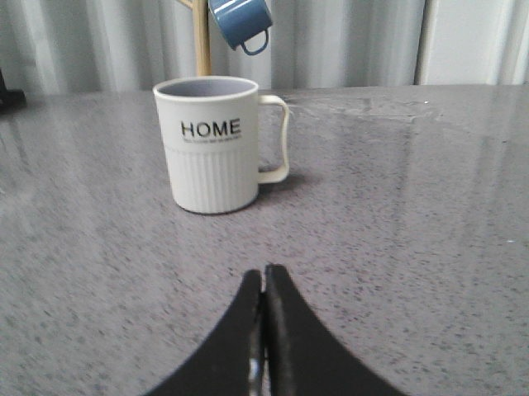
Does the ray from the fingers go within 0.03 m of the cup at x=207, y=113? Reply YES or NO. NO.
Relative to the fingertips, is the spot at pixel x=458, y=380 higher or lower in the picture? Lower.
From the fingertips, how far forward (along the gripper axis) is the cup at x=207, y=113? About 18.8 cm.
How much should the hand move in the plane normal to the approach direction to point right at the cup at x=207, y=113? Left 4.1 cm; up 2.1 cm.
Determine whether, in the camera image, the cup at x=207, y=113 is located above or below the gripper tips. Above.
